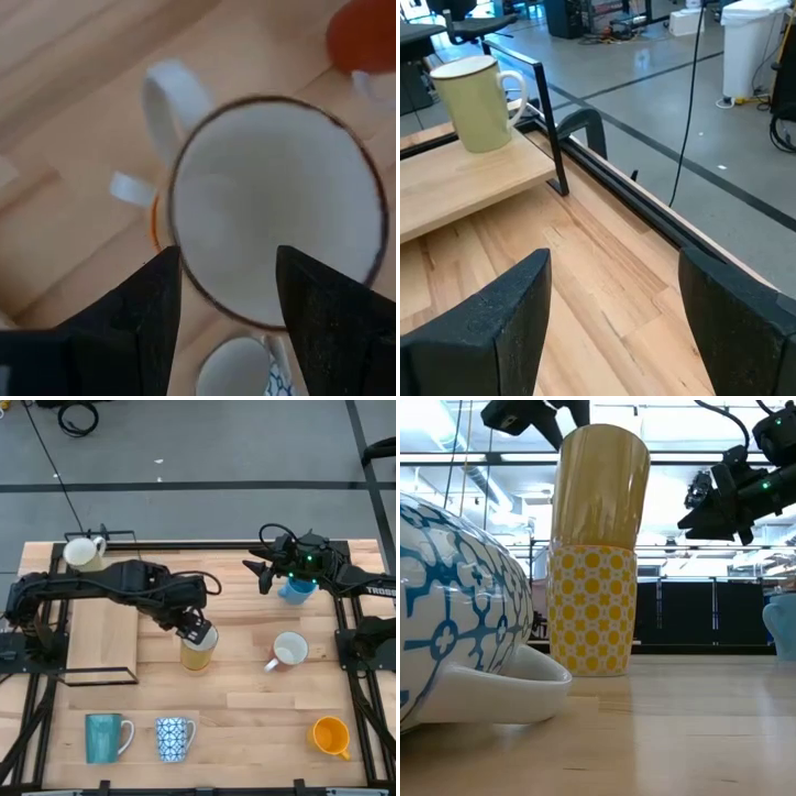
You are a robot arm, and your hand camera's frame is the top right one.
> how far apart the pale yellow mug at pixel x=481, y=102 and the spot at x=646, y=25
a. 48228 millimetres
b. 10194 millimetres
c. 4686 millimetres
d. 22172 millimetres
c
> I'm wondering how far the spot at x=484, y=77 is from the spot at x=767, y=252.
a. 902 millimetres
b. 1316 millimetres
b
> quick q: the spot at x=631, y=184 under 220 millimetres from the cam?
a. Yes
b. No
b
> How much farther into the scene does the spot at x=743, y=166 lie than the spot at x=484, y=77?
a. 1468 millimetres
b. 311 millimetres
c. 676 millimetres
a
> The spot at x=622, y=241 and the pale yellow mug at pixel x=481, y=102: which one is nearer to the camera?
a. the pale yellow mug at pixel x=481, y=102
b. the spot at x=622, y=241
b
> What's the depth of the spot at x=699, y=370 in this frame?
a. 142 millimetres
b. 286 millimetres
b
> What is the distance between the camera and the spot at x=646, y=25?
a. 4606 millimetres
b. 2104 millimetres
a
